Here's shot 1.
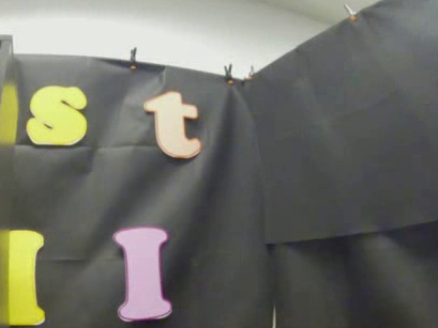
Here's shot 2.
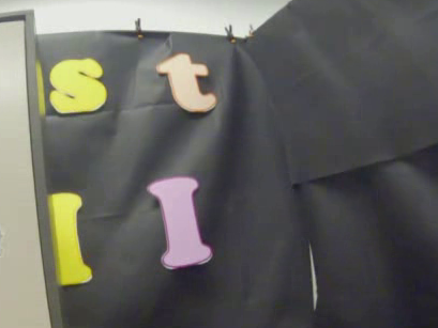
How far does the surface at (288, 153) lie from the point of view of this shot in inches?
As far as I can tell, the surface at (288, 153) is 48.9 in from the camera.
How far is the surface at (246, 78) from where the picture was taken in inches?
As far as I can tell, the surface at (246, 78) is 51.5 in from the camera.
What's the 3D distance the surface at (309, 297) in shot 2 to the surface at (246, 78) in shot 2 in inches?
The estimated distance from the surface at (246, 78) in shot 2 to the surface at (309, 297) in shot 2 is 36.2 in.
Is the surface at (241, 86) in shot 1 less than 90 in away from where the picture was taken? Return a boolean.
true
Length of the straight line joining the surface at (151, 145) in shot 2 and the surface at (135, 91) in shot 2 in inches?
The estimated distance from the surface at (135, 91) in shot 2 to the surface at (151, 145) in shot 2 is 9.5 in.
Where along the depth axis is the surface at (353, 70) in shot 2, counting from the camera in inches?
The distance between the lens and the surface at (353, 70) in shot 2 is 38.6 in.
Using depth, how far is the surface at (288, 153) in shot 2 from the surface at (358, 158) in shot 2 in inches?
A string stretched from the surface at (288, 153) in shot 2 to the surface at (358, 158) in shot 2 would measure 11.8 in.
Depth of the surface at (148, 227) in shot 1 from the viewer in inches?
Along the camera's viewing axis, the surface at (148, 227) in shot 1 is 34.2 in out.
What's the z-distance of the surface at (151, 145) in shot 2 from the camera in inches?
The distance between the lens and the surface at (151, 145) in shot 2 is 43.5 in.
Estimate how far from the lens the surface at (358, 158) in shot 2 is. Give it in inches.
The distance between the lens and the surface at (358, 158) in shot 2 is 39.4 in.
